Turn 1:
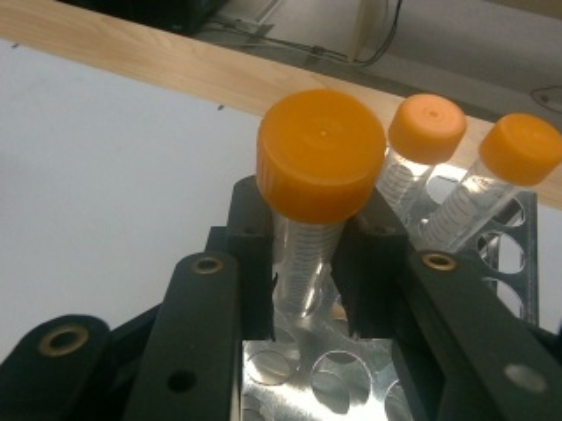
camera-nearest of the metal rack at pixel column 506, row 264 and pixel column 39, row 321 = the metal rack at pixel column 506, row 264
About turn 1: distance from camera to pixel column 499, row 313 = 6.0cm
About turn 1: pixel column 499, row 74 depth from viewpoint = 156.0cm
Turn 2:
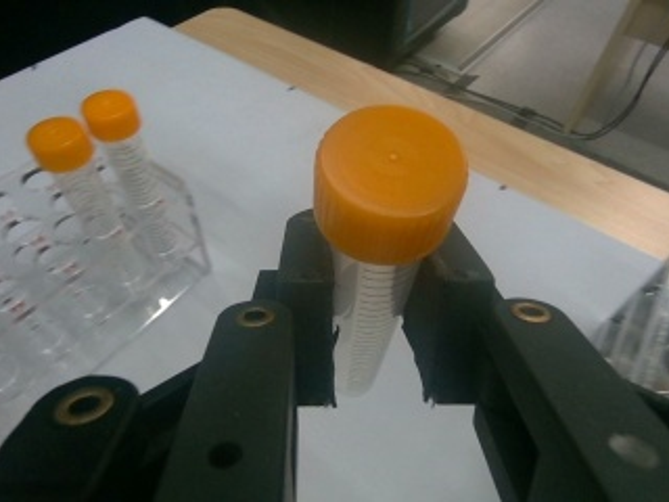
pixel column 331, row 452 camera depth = 21.7cm
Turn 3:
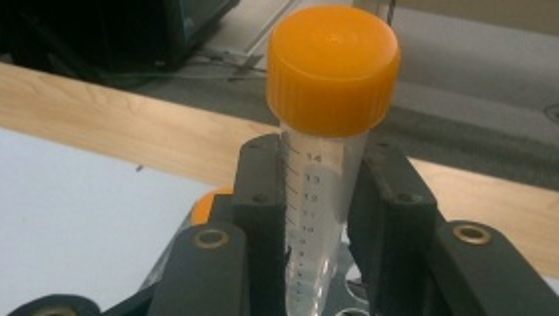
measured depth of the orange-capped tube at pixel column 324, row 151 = 7.2cm
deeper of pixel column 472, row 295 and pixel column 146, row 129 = pixel column 146, row 129
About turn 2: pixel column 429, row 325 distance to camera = 8.1cm
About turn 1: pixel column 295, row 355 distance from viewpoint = 12.4cm
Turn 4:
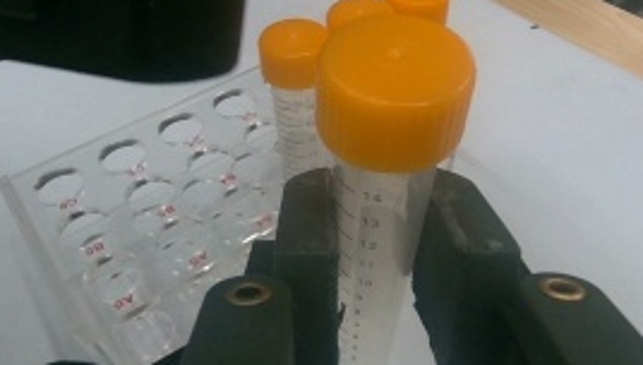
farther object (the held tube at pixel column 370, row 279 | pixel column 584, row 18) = pixel column 584, row 18
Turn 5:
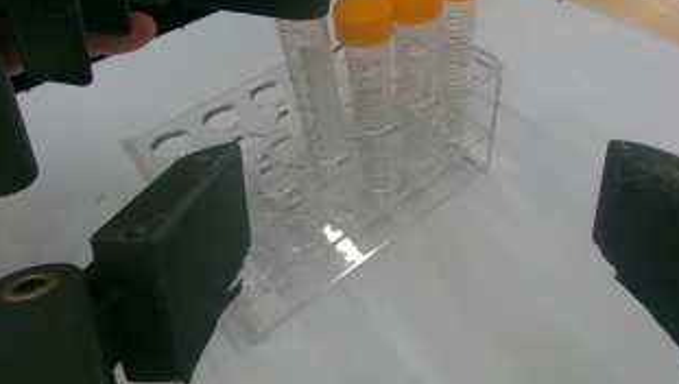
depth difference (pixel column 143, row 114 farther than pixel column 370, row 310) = 11.9cm
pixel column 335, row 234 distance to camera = 21.4cm
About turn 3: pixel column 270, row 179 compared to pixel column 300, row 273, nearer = pixel column 270, row 179
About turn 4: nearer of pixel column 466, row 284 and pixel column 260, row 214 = pixel column 466, row 284
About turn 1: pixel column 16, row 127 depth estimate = 27.3cm
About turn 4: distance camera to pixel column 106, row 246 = 16.8cm
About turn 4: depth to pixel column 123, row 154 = 19.8cm
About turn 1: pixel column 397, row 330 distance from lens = 8.0cm
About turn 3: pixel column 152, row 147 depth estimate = 37.5cm
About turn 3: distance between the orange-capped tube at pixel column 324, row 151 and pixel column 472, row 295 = 3.1cm
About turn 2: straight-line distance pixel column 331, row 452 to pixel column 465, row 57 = 183.3cm
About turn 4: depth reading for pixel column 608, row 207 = 25.6cm
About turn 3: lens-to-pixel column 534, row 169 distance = 132.8cm
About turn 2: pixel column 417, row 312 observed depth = 8.7cm
